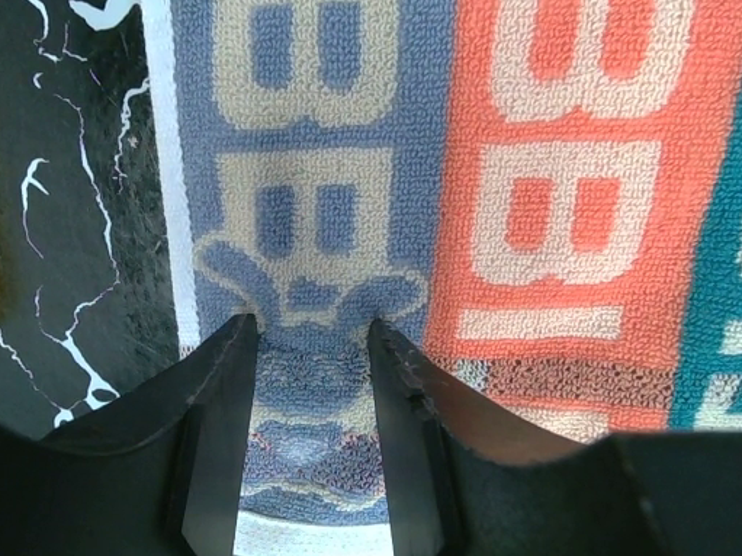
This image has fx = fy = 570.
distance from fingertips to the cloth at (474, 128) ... 6.6 centimetres
